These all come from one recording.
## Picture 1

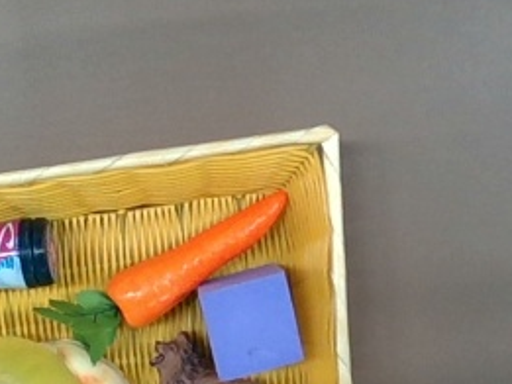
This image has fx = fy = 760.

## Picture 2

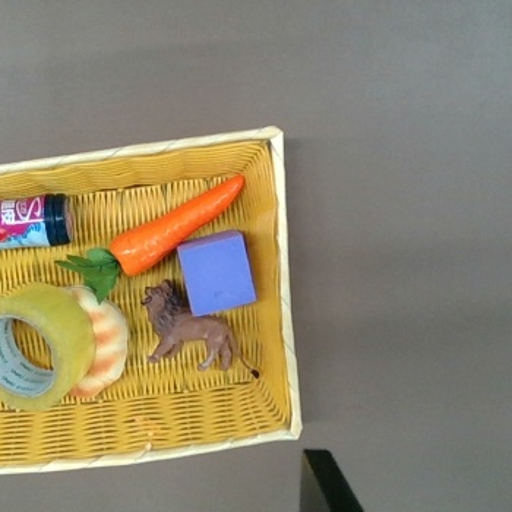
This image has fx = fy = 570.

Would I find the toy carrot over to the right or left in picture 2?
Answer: Left.
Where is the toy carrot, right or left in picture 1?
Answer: Left.
